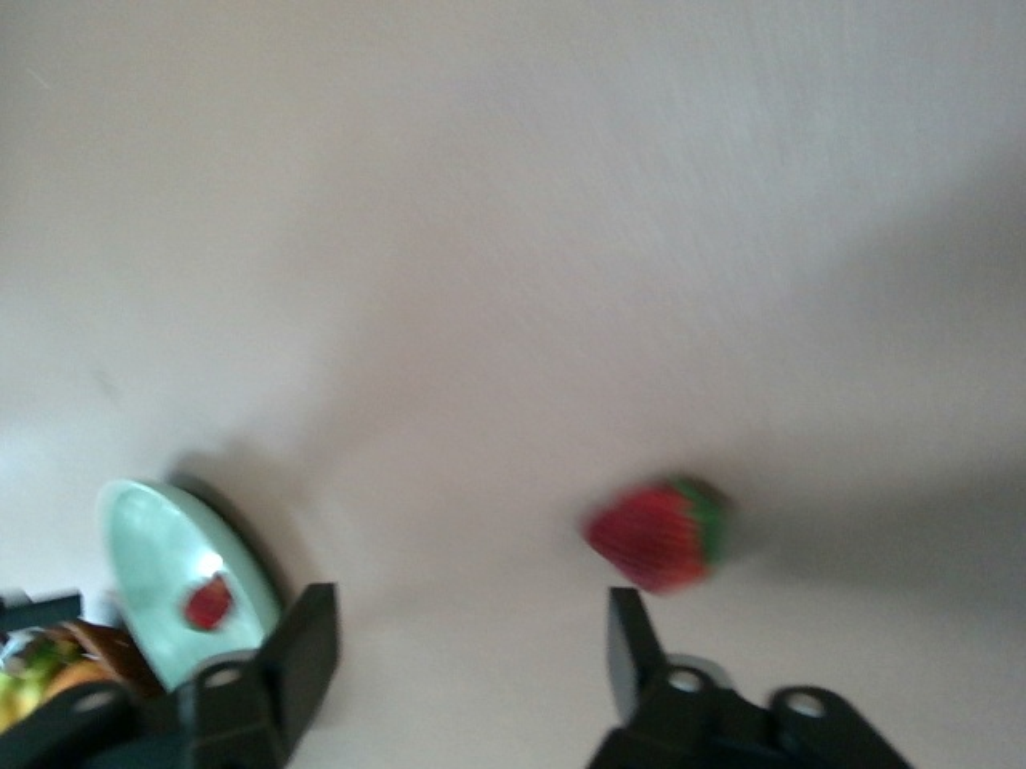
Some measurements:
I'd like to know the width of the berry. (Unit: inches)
Maybe 1.4 inches.
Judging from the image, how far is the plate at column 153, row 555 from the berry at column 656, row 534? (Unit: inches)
Roughly 16.4 inches.
